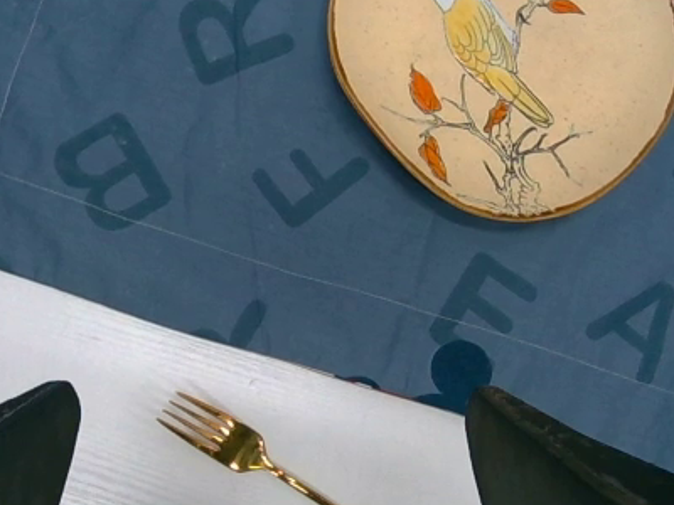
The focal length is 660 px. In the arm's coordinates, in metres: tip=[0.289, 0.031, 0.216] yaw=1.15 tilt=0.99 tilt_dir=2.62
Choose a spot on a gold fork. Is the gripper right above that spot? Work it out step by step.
Gold fork: pixel (211, 430)
Where the gripper would land: (226, 390)
Offset right in the image ≈ -0.007 m
Offset up in the image ≈ -0.021 m
Image right, in the arm's axes = (cos(yaw), sin(yaw)) = (cos(1.15), sin(1.15)) = (0.408, 0.913)
Image up, in the arm's axes = (-sin(yaw), cos(yaw)) = (-0.913, 0.408)
Move = offset right × image right + offset up × image up = -0.007 × (0.408, 0.913) + (-0.021) × (-0.913, 0.408) = (0.016, -0.015) m
Target = tip + move = (0.289, 0.031) + (0.016, -0.015) = (0.305, 0.016) m
Distance to move = √(0.016² + (-0.015)²) = 0.022 m
Lined up (within 0.02 m)? 0.022 ≥ 0.02, so no
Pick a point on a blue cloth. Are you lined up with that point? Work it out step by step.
Blue cloth: pixel (125, 130)
Where the gripper would land: (226, 390)
Offset right in the image ≈ -0.055 m
Offset up in the image ≈ 0.135 m
Image right, in the arm's axes = (cos(yaw), sin(yaw)) = (cos(1.15), sin(1.15)) = (0.408, 0.913)
Image up, in the arm's axes = (-sin(yaw), cos(yaw)) = (-0.913, 0.408)
Move = offset right × image right + offset up × image up = -0.055 × (0.408, 0.913) + 0.135 × (-0.913, 0.408) = (-0.146, 0.005) m
Target = tip + move = (0.289, 0.031) + (-0.146, 0.005) = (0.143, 0.036) m
Distance to move = √((-0.146)² + 0.005²) = 0.146 m
Lined up (within 0.02 m)? 0.146 ≥ 0.02, so no
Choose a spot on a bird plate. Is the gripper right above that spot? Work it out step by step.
Bird plate: pixel (508, 42)
Where the gripper would land: (226, 390)
Offset right in the image ≈ 0.153 m
Offset up in the image ≈ 0.196 m
Image right, in the arm's axes = (cos(yaw), sin(yaw)) = (cos(1.15), sin(1.15)) = (0.408, 0.913)
Image up, in the arm's axes = (-sin(yaw), cos(yaw)) = (-0.913, 0.408)
Move = offset right × image right + offset up × image up = 0.153 × (0.408, 0.913) + 0.196 × (-0.913, 0.408) = (-0.117, 0.220) m
Target = tip + move = (0.289, 0.031) + (-0.117, 0.220) = (0.172, 0.251) m
Distance to move = √((-0.117)² + 0.220²) = 0.249 m
Lined up (within 0.02 m)? 0.249 ≥ 0.02, so no
